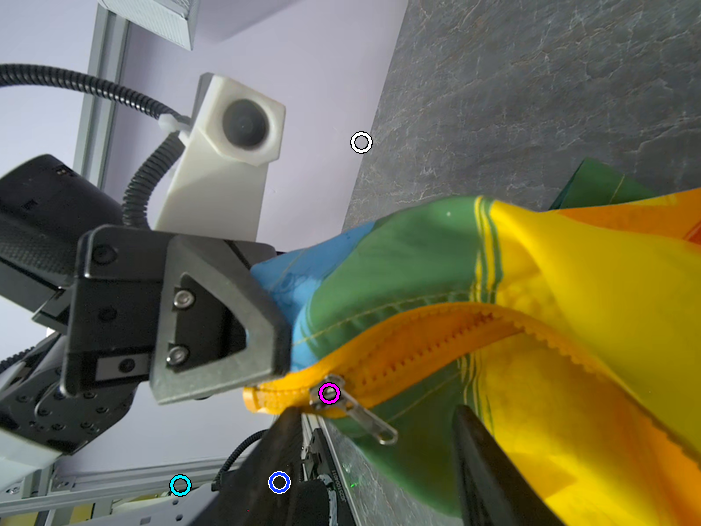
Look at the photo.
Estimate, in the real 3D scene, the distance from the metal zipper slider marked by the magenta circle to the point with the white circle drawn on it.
~0.553 m
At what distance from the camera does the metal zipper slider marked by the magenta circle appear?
Somewhere near 0.088 m.
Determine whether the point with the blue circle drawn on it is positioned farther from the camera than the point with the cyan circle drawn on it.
Nope.
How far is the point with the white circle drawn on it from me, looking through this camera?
The point with the white circle drawn on it sits about 0.576 m away.
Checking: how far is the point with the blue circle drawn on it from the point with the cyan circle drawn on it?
approx 0.743 m
